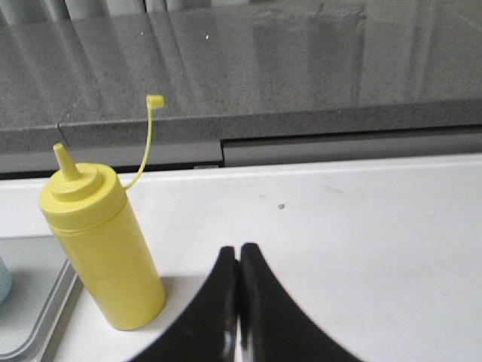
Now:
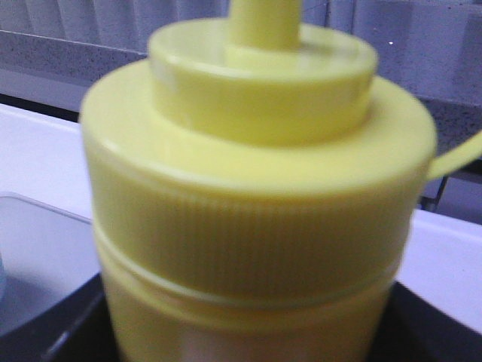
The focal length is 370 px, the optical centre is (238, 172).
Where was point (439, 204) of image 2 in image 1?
[226, 162]
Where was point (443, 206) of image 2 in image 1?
[228, 162]
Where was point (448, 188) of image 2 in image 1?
[226, 153]
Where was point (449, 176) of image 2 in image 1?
[224, 147]
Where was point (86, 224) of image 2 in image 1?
[33, 239]
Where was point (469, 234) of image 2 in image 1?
[240, 173]
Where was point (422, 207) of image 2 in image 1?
[220, 166]
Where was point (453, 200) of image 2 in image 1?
[231, 158]
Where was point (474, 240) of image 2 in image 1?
[241, 176]
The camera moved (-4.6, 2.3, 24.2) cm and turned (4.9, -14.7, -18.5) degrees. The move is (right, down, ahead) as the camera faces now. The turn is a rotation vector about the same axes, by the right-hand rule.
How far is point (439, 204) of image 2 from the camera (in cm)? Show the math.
Match in image 1: (226, 162)
Lens distortion: small
With the camera's turn undone = (226, 162) rotated by (-4.9, 14.7, 18.5) degrees = (320, 206)
Shift in x = 320 - 439 = -119 px
Pixels from centre = 320 - 238 = 82 px
Depth = (focal length * move right - pixels from centre * move ahead) / shift = (370 * (-4.6) - 82 * 24.2) / (-119) = (-1702 - 1984.4) / (-119) = -3686.4 / (-119) = 31.0 cm
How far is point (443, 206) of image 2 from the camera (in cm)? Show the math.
Match in image 1: (228, 162)
Lens distortion: small
With the camera's turn undone = (228, 162) rotated by (-4.9, 14.7, 18.5) degrees = (322, 206)
Shift in x = 322 - 443 = -121 px
Pixels from centre = 322 - 238 = 84 px
Depth = (focal length * move right - pixels from centre * move ahead) / shift = (370 * (-4.6) - 84 * 24.2) / (-121) = (-1702 - 2032.8) / (-121) = -3734.8 / (-121) = 30.9 cm
